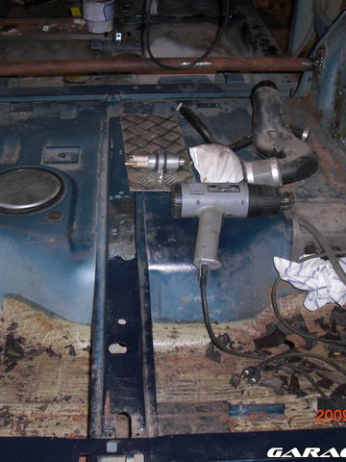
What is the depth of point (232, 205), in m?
1.19
